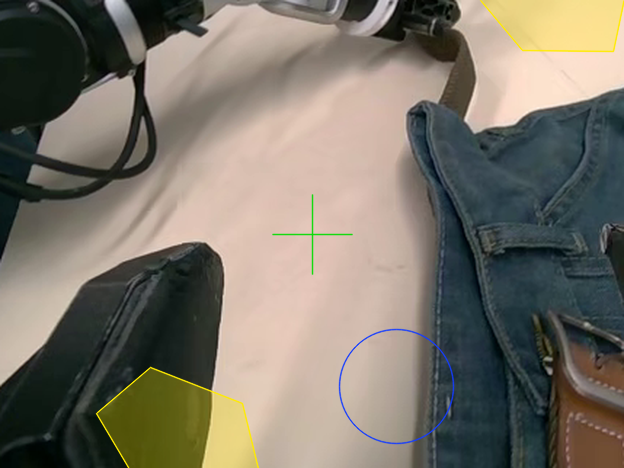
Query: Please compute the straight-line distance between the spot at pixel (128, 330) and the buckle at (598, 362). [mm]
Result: 184 millimetres.
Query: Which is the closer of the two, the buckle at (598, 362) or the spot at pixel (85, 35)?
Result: The buckle at (598, 362).
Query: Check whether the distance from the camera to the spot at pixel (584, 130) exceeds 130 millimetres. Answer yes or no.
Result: Yes.
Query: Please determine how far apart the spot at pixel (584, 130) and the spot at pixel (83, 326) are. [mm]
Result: 326 millimetres.
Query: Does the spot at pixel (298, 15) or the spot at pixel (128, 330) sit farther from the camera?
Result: The spot at pixel (298, 15).
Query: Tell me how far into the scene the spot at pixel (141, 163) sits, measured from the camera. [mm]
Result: 367 millimetres.
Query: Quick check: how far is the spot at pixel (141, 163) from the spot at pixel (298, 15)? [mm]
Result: 137 millimetres.
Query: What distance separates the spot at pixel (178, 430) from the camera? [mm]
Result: 75 millimetres.
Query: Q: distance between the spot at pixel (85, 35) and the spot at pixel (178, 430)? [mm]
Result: 265 millimetres.
